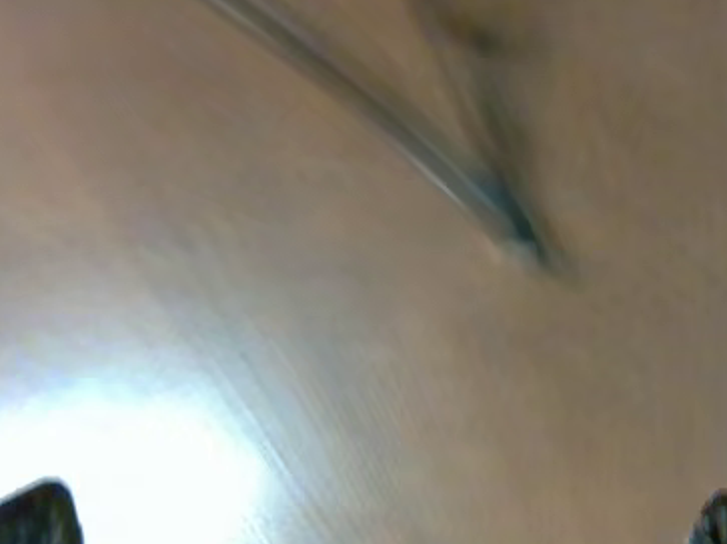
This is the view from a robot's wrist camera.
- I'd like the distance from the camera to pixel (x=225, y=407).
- 19.7 centimeters
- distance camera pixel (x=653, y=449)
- 23.5 centimeters
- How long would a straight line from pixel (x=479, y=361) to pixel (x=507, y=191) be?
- 5.7 centimeters
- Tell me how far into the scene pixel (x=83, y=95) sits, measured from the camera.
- 15.1 centimeters
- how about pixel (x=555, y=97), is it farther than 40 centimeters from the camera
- nope
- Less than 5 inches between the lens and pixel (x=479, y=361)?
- nope
